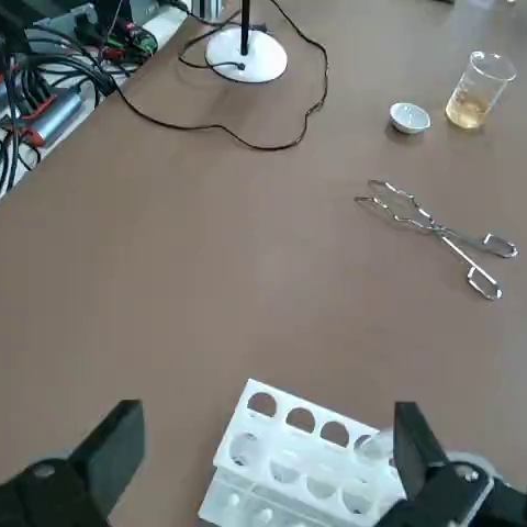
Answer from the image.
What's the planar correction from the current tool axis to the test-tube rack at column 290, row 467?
right 0.3 centimeters; down 11.7 centimeters
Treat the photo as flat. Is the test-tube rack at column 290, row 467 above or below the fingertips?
below
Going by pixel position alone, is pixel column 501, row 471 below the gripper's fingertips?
yes
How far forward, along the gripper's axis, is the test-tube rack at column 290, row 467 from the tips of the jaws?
14.7 centimeters
